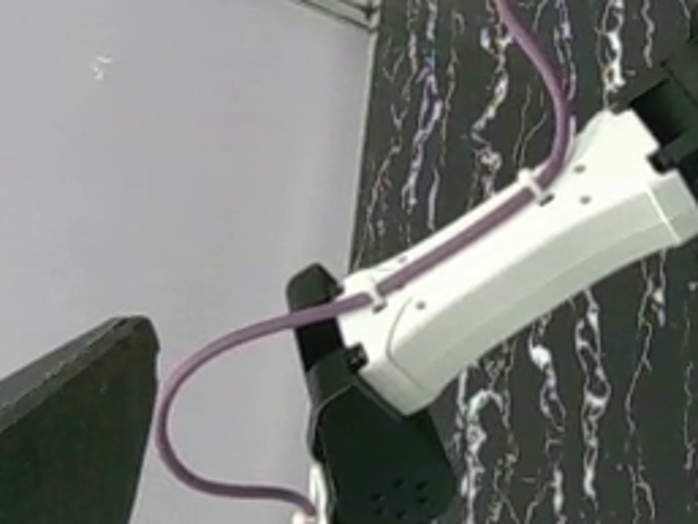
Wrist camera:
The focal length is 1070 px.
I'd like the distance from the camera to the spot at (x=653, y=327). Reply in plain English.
The depth of the spot at (x=653, y=327) is 71.9 centimetres.

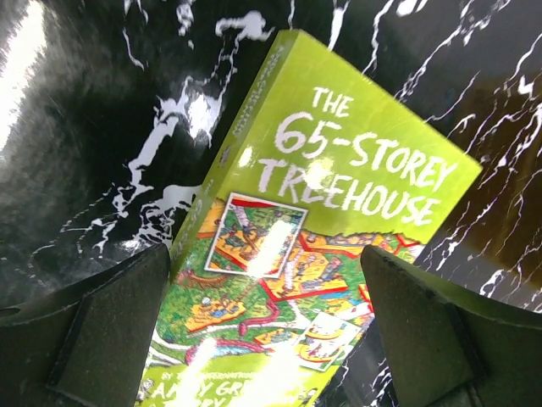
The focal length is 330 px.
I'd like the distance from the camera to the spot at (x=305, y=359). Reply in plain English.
The depth of the spot at (x=305, y=359) is 20.0 centimetres.

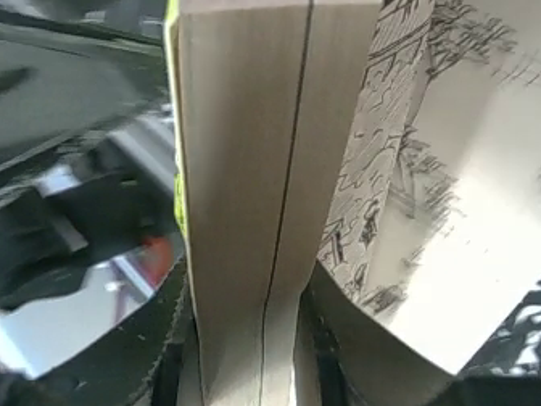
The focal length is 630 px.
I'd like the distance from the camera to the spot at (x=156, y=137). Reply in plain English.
The depth of the spot at (x=156, y=137) is 47.1 centimetres.

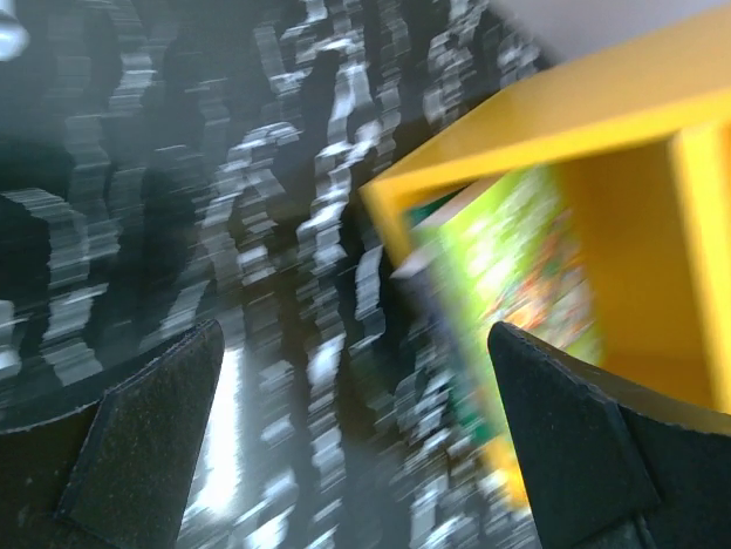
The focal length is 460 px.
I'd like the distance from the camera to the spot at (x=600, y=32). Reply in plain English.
The depth of the spot at (x=600, y=32) is 49.2 centimetres.

